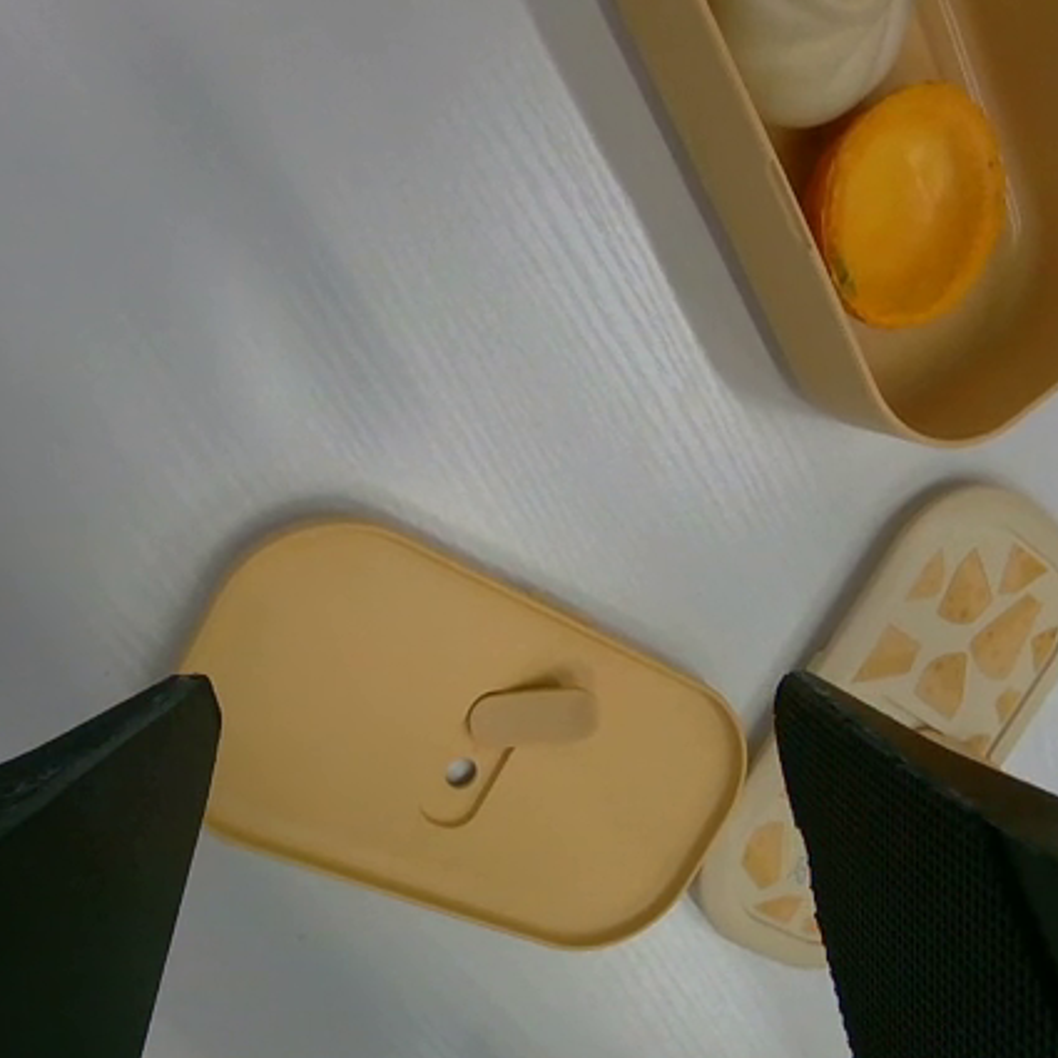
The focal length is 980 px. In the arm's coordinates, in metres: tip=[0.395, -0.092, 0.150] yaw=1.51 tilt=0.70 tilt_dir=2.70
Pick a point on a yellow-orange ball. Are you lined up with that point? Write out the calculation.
Yellow-orange ball: at (909, 197)
Spot straight below the gripper: (355, 543)
Offset right in the image: about 0.155 m
Offset up in the image: about 0.093 m
Image right, in the arm's axes = (cos(yaw), sin(yaw)) = (cos(1.51), sin(1.51)) = (0.061, 0.998)
Image up, in the arm's axes = (-sin(yaw), cos(yaw)) = (-0.998, 0.061)
Move = offset right * image right + offset up * image up = 0.155 * (0.061, 0.998) + 0.093 * (-0.998, 0.061) = (-0.083, 0.160) m
Target = tip + move = (0.395, -0.092) + (-0.083, 0.160) = (0.312, 0.068) m
Length of the move = sqrt((-0.083)^2 + 0.160^2) = 0.180 m
Lined up (within 0.02 m)? 0.180 >= 0.02, so no
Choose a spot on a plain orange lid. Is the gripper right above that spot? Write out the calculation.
Plain orange lid: at (347, 698)
Spot straight below the gripper: (355, 543)
Offset right in the image: about -0.003 m
Offset up in the image: about -0.045 m
Image right, in the arm's axes = (cos(yaw), sin(yaw)) = (cos(1.51), sin(1.51)) = (0.061, 0.998)
Image up, in the arm's axes = (-sin(yaw), cos(yaw)) = (-0.998, 0.061)
Move = offset right * image right + offset up * image up = -0.003 * (0.061, 0.998) + (-0.045) * (-0.998, 0.061) = (0.045, -0.006) m
Target = tip + move = (0.395, -0.092) + (0.045, -0.006) = (0.440, -0.098) m
Length of the move = sqrt(0.045^2 + (-0.006)^2) = 0.045 m
Lined up (within 0.02 m)? 0.045 >= 0.02, so no
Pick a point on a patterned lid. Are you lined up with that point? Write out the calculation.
Patterned lid: at (942, 633)
Spot straight below the gripper: (355, 543)
Offset right in the image: about 0.207 m
Offset up in the image: about -0.047 m
Image right, in the arm's axes = (cos(yaw), sin(yaw)) = (cos(1.51), sin(1.51)) = (0.061, 0.998)
Image up, in the arm's axes = (-sin(yaw), cos(yaw)) = (-0.998, 0.061)
Move = offset right * image right + offset up * image up = 0.207 * (0.061, 0.998) + (-0.047) * (-0.998, 0.061) = (0.060, 0.204) m
Target = tip + move = (0.395, -0.092) + (0.060, 0.204) = (0.455, 0.112) m
Length of the move = sqrt(0.060^2 + 0.204^2) = 0.213 m
Lined up (within 0.02 m)? 0.213 >= 0.02, so no
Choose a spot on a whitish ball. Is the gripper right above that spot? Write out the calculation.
Whitish ball: at (805, 36)
Spot straight below the gripper: (355, 543)
Offset right in the image: about 0.110 m
Offset up in the image: about 0.126 m
Image right, in the arm's axes = (cos(yaw), sin(yaw)) = (cos(1.51), sin(1.51)) = (0.061, 0.998)
Image up, in the arm's axes = (-sin(yaw), cos(yaw)) = (-0.998, 0.061)
Move = offset right * image right + offset up * image up = 0.110 * (0.061, 0.998) + 0.126 * (-0.998, 0.061) = (-0.119, 0.117) m
Target = tip + move = (0.395, -0.092) + (-0.119, 0.117) = (0.276, 0.025) m
Length of the move = sqrt((-0.119)^2 + 0.117^2) = 0.167 m
Lined up (within 0.02 m)? 0.167 >= 0.02, so no
